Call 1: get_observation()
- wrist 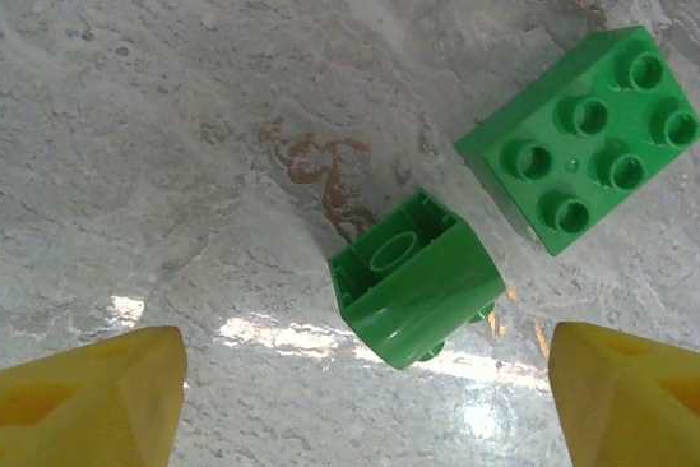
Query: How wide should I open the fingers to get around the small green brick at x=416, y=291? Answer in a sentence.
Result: A grasp on the small green brick at x=416, y=291 requires a jaw opening of about 3.1 centimetres.
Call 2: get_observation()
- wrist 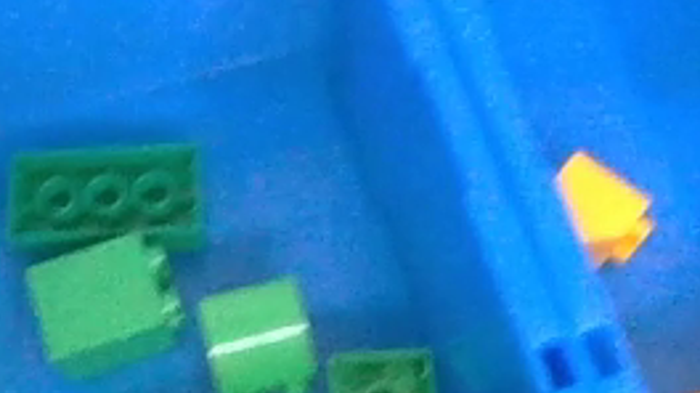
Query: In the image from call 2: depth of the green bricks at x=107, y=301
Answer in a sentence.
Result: The z-distance from the camera to the green bricks at x=107, y=301 is 32.5 centimetres.
